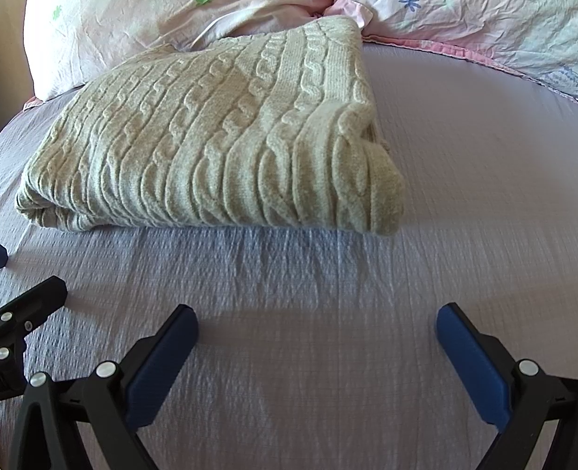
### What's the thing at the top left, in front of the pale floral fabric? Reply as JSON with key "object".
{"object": "folded knit garment"}

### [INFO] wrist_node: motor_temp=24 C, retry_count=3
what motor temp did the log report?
The log reported a motor temp of 24 C.

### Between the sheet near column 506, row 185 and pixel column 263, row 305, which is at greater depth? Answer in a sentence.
Between the sheet near column 506, row 185 and pixel column 263, row 305, the object deeper in the scene is the sheet near column 506, row 185.

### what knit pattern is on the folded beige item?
cable knit

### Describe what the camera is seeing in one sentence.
A folded beige knit garment lies on a grey fabric-like surface with pale floral fabric behind it, and black and blue gripper fingers show at the bottom.

